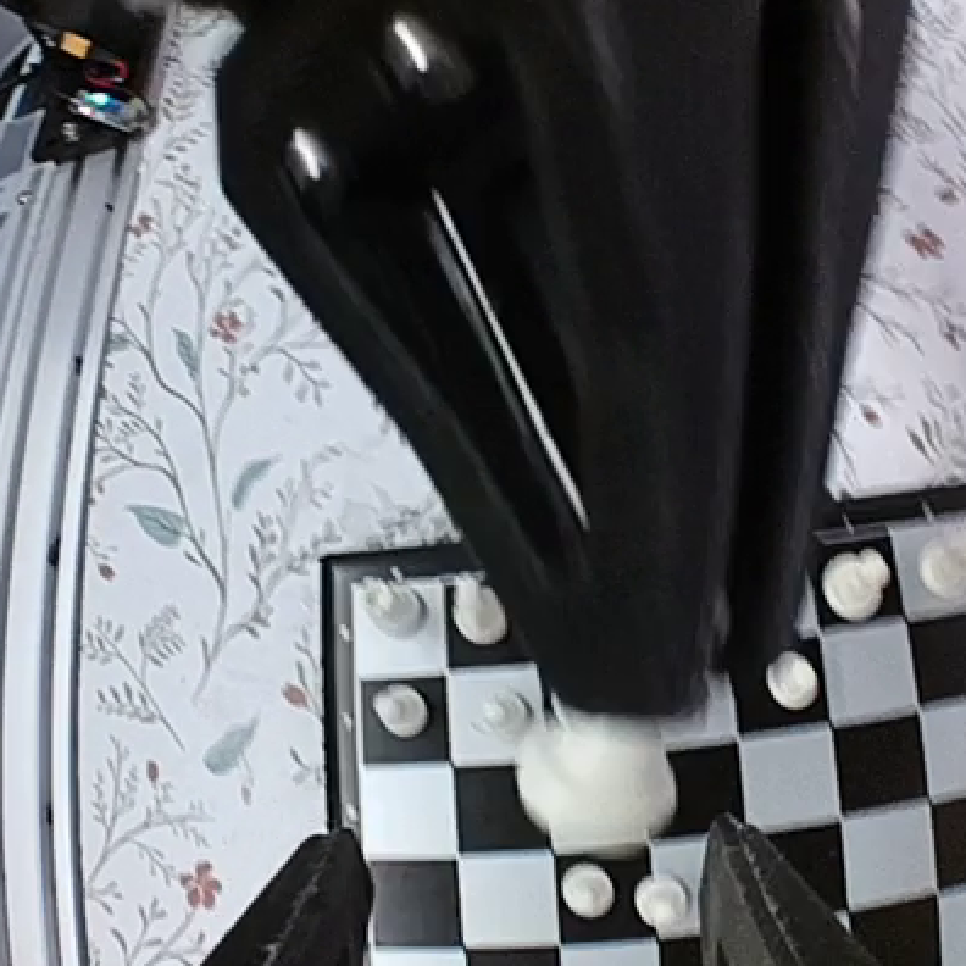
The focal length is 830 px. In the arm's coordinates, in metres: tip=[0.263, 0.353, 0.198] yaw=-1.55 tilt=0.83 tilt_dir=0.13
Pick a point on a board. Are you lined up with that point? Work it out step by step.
Board: at (940, 796)
Where the gripper would land if it went straight down: (592, 802)
Error right in the picture ≈ 0.116 m
Error up in the picture ≈ -0.009 m
Picture right, in the arm's axes = (cos(yaw), sin(yaw)) = (cos(-1.55), sin(-1.55)) = (0.021, -1.000)
Picture up, in the arm's axes = (-sin(yaw), cos(yaw)) = (1.000, 0.021)
Move = error right × picture right + error up × picture up = 0.116 × (0.021, -1.000) + (-0.009) × (1.000, 0.021) = (-0.007, -0.116) m
Target = tip + move = (0.263, 0.353) + (-0.007, -0.116) = (0.256, 0.237) m
Distance to move = √((-0.007)² + (-0.116)²) = 0.116 m
Lined up (within 0.02 m)? 0.116 ≥ 0.02, so no
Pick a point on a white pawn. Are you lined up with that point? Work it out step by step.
White pawn: at (852, 581)
Where the gripper would land if it went straight down: (592, 802)
Error right in the picture ≈ 0.089 m
Error up in the picture ≈ 0.065 m
Picture right, in the arm's axes = (cos(yaw), sin(yaw)) = (cos(-1.55), sin(-1.55)) = (0.021, -1.000)
Picture up, in the arm's axes = (-sin(yaw), cos(yaw)) = (1.000, 0.021)
Move = error right × picture right + error up × picture up = 0.089 × (0.021, -1.000) + 0.065 × (1.000, 0.021) = (0.067, -0.088) m
Target = tip + move = (0.263, 0.353) + (0.067, -0.088) = (0.330, 0.265) m
Distance to move = √(0.067² + (-0.088)²) = 0.111 m
Lined up (within 0.02 m)? 0.111 ≥ 0.02, so no
